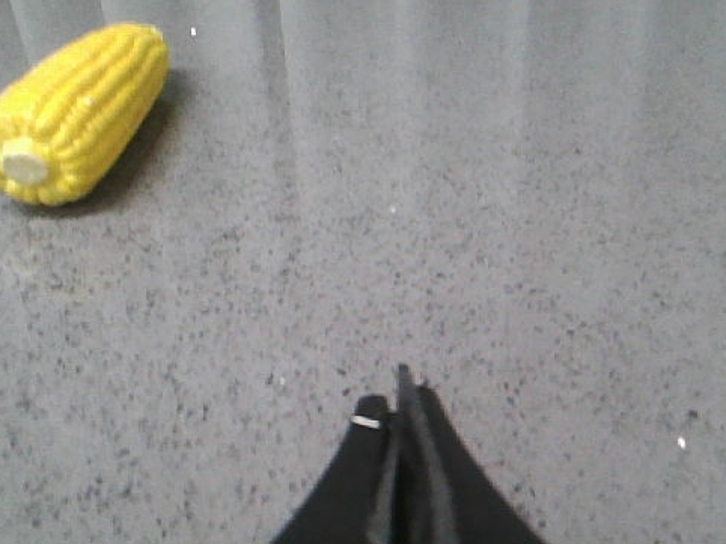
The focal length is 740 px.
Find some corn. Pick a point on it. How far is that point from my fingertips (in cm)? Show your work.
Where the fingertips would meet: at (406, 449), depth ≈ 11.7 cm
Corn: at (57, 127), depth ≈ 28.9 cm
Ahead = object depth - fingertip depth = 28.9 - 11.7 = 17.2 cm
Right of the fingertips ≈ -13.1 cm
Down from the fingertips ≈ -7.8 cm
Straight-line distance = √(ahead² + right² + down²) = √(17.2² + (-13.1)² + (-7.8)²) = 23.0 cm
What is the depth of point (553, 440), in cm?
19.6
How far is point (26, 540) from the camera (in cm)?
17.4
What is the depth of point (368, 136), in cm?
37.0
